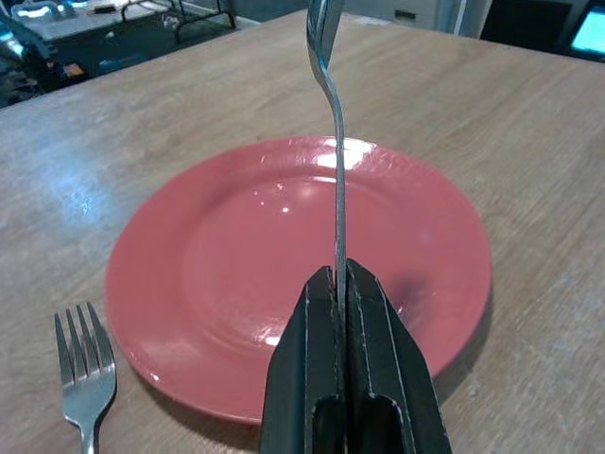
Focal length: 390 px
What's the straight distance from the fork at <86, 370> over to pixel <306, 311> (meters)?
Looks like 0.173m.
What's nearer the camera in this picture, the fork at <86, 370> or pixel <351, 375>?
That would be pixel <351, 375>.
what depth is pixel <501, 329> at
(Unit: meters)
I'd say 0.199m.
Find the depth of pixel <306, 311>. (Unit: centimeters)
Pixel <306, 311> sits about 7.8cm away.
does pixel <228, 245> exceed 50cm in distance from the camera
no
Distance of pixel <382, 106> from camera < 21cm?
no
